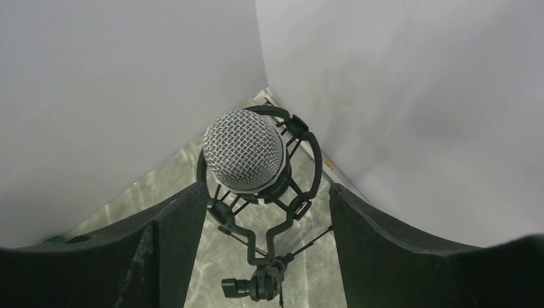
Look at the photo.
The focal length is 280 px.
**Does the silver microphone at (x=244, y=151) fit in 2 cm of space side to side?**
No.

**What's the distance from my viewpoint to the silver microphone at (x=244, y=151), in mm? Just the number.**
157

